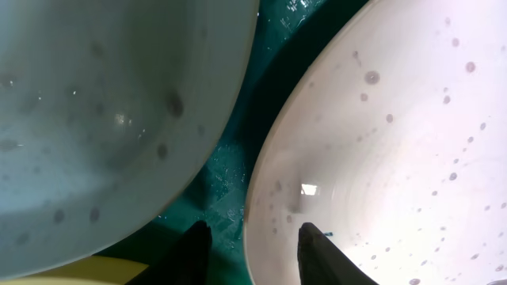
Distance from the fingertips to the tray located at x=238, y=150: 3.1 cm.
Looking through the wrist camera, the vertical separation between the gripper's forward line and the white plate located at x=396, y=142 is 2.8 cm up.
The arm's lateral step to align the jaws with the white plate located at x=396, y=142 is 5.6 cm to the right.
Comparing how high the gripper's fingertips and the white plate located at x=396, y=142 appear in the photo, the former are lower.
